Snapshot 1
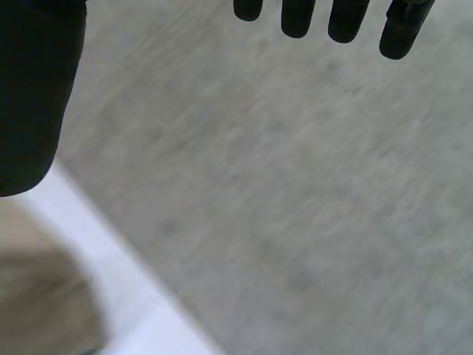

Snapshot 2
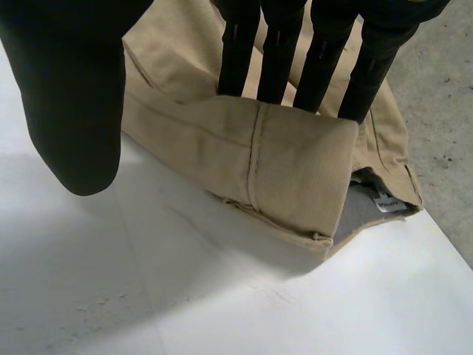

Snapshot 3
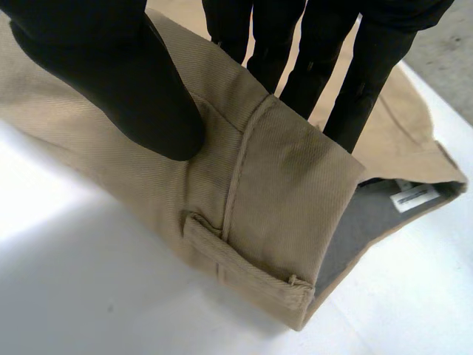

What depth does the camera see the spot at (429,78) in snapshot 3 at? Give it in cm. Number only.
55.3
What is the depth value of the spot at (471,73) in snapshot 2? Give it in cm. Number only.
47.0
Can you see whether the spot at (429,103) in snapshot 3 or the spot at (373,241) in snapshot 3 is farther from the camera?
spot at (429,103) in snapshot 3
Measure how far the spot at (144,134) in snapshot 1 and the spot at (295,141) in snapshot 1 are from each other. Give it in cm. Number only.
22.4
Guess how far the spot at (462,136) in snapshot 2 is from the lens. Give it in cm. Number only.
47.7
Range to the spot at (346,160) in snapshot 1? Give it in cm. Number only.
49.0
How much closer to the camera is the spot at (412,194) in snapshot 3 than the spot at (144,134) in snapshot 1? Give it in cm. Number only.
24.5
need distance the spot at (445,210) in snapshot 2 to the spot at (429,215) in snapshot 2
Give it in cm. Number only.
3.3
